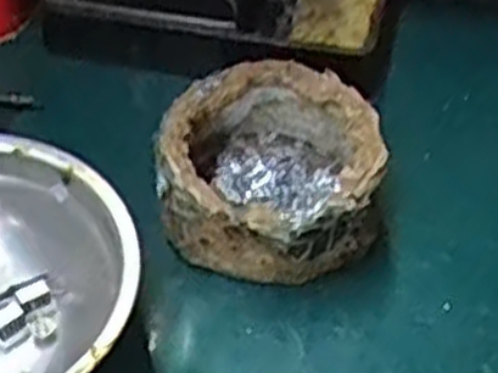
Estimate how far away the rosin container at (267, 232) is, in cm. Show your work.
Opposite edges: (154, 167), (387, 167)
Real span ~ 9.0 cm
Span in the image = 387 - 154 = 233 px
Focal length ~ 970 px
Distance from the camera = focal length * real span / span in the image = 970 * 9.0 / 233 = 37.5 cm
